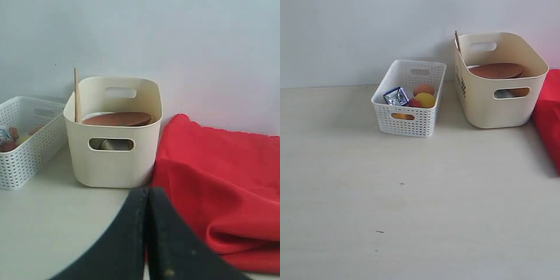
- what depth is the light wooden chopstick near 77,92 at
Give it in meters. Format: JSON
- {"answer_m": 0.587}
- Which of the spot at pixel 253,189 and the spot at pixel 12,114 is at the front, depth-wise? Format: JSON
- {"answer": "spot at pixel 253,189"}
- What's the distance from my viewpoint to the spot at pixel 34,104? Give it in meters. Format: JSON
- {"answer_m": 0.691}
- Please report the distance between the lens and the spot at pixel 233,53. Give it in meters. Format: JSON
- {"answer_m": 0.626}
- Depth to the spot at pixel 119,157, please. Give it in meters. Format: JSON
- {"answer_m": 0.504}
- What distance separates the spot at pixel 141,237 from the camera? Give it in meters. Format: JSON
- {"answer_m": 0.082}
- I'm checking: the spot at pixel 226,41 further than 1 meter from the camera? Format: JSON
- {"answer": false}
